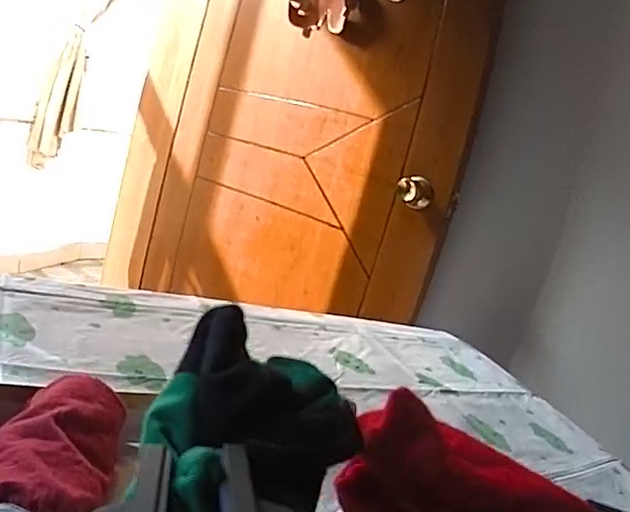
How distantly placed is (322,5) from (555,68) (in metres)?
0.53

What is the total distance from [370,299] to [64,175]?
2350 millimetres

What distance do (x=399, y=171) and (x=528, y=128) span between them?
292mm

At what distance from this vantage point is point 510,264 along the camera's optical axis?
1.07 m

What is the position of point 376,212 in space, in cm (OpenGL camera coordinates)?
(13.1, 9.1, -113.4)

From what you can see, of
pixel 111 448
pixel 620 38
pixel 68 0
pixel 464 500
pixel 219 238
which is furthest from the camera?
pixel 68 0

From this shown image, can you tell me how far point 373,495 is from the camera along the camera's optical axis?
17.2 centimetres

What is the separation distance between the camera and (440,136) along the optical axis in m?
1.06

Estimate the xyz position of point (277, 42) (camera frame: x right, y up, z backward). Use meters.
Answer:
(-0.071, 0.519, -1.248)

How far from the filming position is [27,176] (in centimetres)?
264.8

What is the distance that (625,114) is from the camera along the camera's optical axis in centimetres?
93.0

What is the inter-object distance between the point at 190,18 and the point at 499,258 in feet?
3.46

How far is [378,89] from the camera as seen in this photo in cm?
112.2

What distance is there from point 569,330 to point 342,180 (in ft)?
1.86

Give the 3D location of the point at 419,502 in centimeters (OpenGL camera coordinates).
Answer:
(3.8, -8.0, -16.7)

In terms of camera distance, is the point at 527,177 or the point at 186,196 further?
the point at 186,196

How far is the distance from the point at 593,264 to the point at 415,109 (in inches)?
18.35

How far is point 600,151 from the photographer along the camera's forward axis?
967 mm

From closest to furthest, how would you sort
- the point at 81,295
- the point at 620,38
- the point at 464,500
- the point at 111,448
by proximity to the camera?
the point at 464,500
the point at 111,448
the point at 81,295
the point at 620,38

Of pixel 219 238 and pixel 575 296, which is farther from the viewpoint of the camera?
pixel 219 238

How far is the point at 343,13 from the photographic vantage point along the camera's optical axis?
114.8 cm

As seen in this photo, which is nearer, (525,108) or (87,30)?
(525,108)

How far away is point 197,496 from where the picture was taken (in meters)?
0.10
